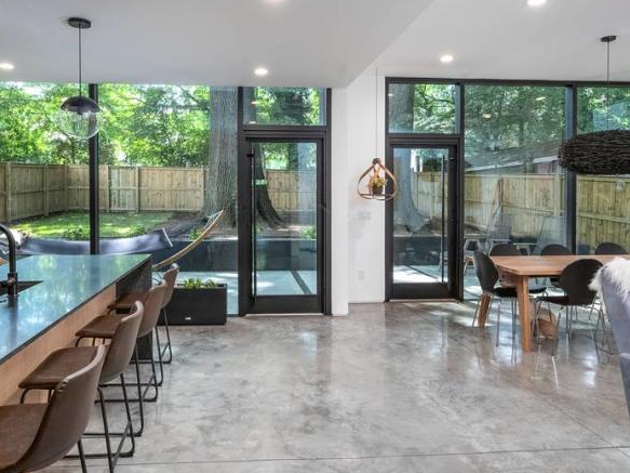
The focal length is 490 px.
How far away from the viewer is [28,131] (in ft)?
15.3

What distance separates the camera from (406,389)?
3393 mm

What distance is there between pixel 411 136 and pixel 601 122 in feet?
7.64

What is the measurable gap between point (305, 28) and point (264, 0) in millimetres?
534

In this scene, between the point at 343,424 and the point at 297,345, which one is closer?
the point at 343,424

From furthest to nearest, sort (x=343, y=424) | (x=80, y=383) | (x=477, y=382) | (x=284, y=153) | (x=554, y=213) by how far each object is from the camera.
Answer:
1. (x=554, y=213)
2. (x=284, y=153)
3. (x=477, y=382)
4. (x=343, y=424)
5. (x=80, y=383)

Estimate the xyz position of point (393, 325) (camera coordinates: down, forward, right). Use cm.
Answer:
(84, 489, 74)

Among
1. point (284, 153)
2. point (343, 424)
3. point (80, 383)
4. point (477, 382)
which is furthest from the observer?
point (284, 153)

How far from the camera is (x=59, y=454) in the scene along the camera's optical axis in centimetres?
140

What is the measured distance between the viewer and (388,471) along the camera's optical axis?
7.94 feet

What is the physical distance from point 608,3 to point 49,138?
4901 millimetres

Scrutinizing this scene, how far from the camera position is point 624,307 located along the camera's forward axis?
277 cm

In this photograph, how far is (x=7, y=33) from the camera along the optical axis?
10.1 feet

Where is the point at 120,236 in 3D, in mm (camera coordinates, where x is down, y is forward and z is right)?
(-4, 4993, -2035)

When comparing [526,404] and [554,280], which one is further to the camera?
[554,280]

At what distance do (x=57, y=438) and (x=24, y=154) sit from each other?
4201 millimetres

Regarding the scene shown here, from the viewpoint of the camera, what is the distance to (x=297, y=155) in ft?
16.9

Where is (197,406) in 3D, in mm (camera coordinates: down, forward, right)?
(1022, 3023, -724)

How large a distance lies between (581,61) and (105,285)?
4934 millimetres

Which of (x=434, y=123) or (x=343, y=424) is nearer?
(x=343, y=424)

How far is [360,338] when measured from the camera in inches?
176

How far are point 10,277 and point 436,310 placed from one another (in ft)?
14.2

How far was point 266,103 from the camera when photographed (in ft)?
16.4
